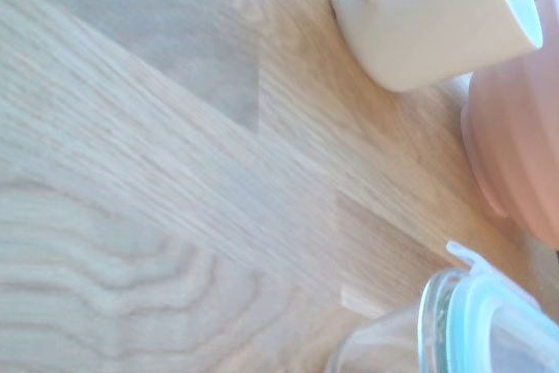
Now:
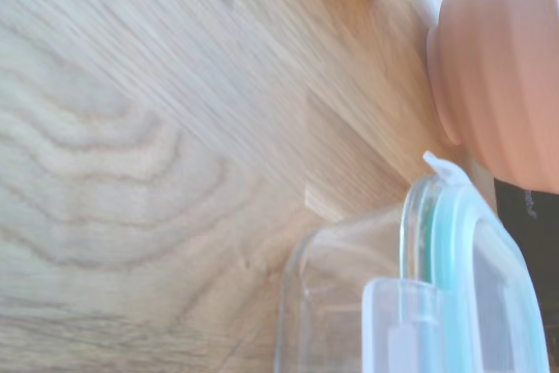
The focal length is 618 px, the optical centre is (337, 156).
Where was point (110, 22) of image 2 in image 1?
[147, 170]
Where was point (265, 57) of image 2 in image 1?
[293, 171]
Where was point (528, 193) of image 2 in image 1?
out of view
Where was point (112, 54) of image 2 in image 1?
[150, 198]
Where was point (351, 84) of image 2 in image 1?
[382, 178]
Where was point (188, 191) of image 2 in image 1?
[226, 310]
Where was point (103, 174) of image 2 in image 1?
[146, 308]
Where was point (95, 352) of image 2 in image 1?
out of view
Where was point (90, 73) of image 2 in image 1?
[132, 219]
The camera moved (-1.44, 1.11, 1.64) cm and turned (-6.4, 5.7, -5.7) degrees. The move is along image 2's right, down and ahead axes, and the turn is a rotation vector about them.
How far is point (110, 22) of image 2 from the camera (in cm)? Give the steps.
Same point in image 1: (147, 170)
Lens distortion: small
With the camera's turn undone = (147, 170) rotated by (6.4, -5.7, 5.7) degrees = (79, 77)
Disparity in y = 77 - 22 = 55 px
Pixels from centre = 77 - 156 = -79 px
Depth = (focal length × move down - pixels from centre × move ahead) / disparity = (618 × 1.11 - (-79) × 1.64) / 55 = (685.98 - (-129.56)) / 55 = 815.54 / 55 = 14.8 cm
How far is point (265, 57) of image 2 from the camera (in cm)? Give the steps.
Same point in image 1: (293, 171)
Lens distortion: small
With the camera's turn undone = (293, 171) rotated by (6.4, -5.7, 5.7) degrees = (232, 94)
Disparity in y = 94 - 57 = 37 px
Pixels from centre = 94 - 156 = -62 px
Depth = (focal length × move down - pixels from centre × move ahead) / disparity = (618 × 1.11 - (-62) × 1.64) / 37 = (685.98 - (-101.68)) / 37 = 787.66 / 37 = 21.3 cm
